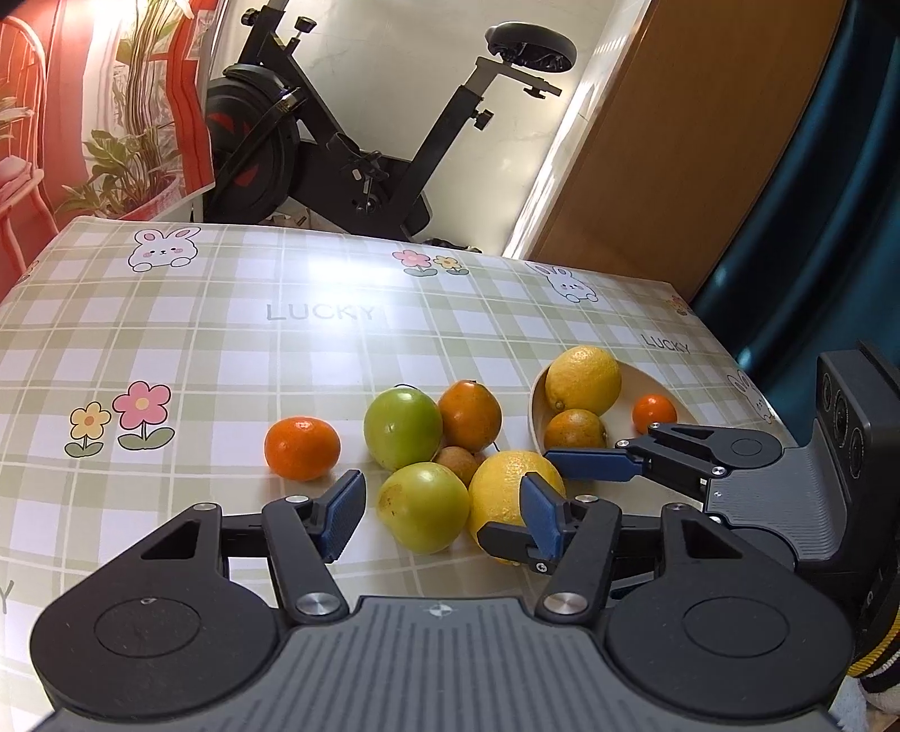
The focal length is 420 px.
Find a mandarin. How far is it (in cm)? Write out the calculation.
Pixel: (302, 448)
Edges: (302, 416), (302, 482)
Size in the image = 482 − 416 = 66 px
Actual size ≈ 3.5 cm
Depth = focal length × actual size / size in the image = 420 × 3.5 / 66 = 22.3 cm
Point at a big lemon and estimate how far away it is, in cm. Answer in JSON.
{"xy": [501, 485], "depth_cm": 20.6}
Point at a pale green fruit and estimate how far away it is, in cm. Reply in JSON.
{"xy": [425, 516], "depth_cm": 19.2}
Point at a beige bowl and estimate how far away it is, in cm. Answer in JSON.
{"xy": [632, 387], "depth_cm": 35.6}
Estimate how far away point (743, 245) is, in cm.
56.4
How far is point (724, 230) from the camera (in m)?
0.57
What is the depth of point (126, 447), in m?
0.19
